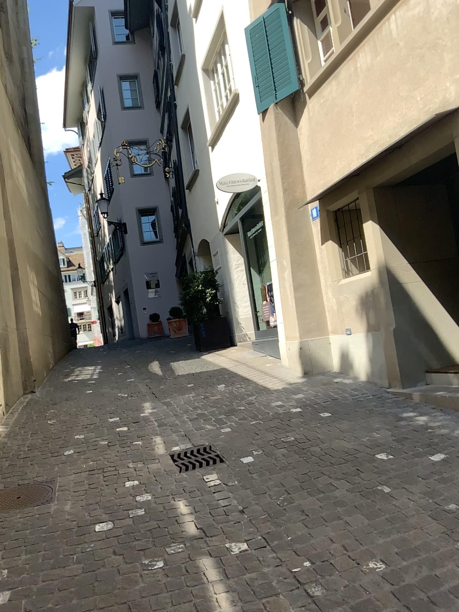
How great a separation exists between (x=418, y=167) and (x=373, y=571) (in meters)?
3.68

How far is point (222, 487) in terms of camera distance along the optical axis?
344cm

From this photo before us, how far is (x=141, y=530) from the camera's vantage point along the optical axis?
2.90 metres

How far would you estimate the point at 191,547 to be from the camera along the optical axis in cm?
269

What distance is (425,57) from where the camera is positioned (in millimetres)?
4359

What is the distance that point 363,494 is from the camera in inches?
121

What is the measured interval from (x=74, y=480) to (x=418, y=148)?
3980 millimetres

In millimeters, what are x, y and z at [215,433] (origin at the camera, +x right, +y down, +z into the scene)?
(-138, 1164, 4621)

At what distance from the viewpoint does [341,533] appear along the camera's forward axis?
2678 mm

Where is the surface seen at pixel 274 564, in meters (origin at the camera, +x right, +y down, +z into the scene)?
(0.22, 1.27, 2.49)

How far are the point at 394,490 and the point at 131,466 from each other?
199cm

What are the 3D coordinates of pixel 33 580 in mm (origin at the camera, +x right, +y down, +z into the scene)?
(-962, 1351, 2490)

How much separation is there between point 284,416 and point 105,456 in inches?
65.8

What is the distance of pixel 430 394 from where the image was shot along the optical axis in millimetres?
4840

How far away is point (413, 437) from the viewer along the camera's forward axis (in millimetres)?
3846

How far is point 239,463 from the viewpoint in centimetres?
382
